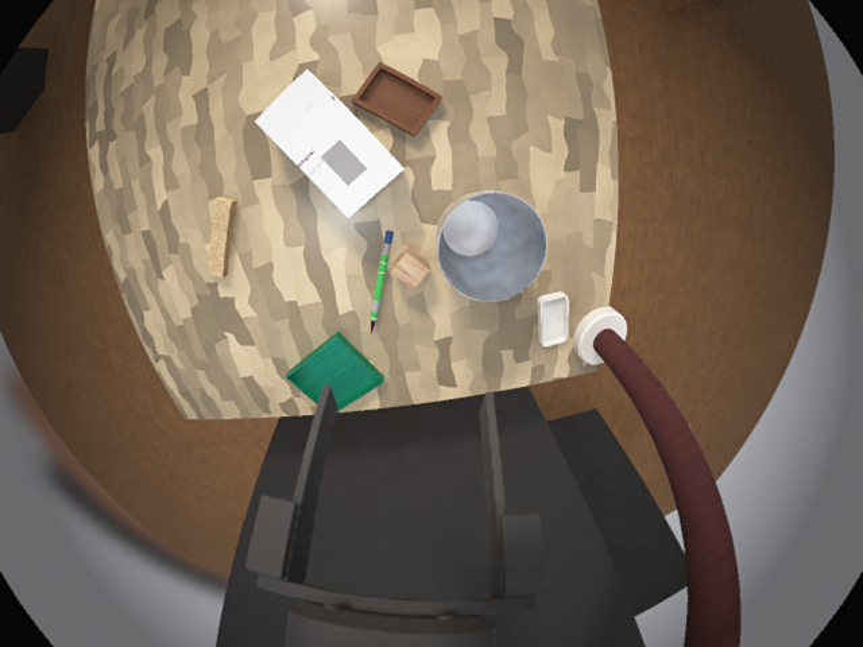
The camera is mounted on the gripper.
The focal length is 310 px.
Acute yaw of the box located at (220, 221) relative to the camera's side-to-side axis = 70 degrees
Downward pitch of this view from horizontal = 62 degrees
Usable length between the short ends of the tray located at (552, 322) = 6.7 centimeters
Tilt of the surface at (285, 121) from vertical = 90 degrees
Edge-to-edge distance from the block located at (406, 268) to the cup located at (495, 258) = 1.9 centimeters
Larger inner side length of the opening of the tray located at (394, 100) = 6.6 centimeters
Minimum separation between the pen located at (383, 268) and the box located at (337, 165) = 3.8 centimeters
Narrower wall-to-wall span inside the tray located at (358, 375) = 8.7 centimeters
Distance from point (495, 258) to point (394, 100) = 20.5 centimeters
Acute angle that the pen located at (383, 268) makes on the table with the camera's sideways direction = 77 degrees
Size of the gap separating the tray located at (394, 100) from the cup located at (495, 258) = 8.1 centimeters
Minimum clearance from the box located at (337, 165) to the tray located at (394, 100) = 0.9 centimeters
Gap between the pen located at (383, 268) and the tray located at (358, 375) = 3.3 centimeters
